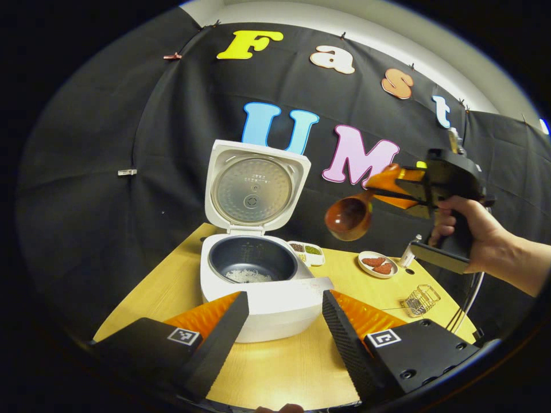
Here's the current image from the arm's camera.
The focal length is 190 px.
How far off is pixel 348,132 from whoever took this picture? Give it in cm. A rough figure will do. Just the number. 72
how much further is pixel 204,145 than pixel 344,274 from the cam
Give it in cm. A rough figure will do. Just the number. 11
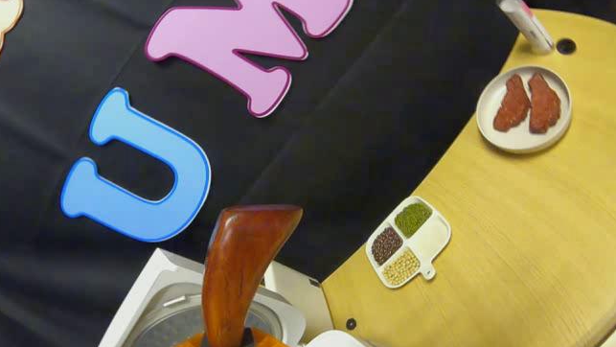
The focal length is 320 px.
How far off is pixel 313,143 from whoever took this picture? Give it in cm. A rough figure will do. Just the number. 63
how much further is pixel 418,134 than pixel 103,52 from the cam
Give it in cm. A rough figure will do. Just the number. 21
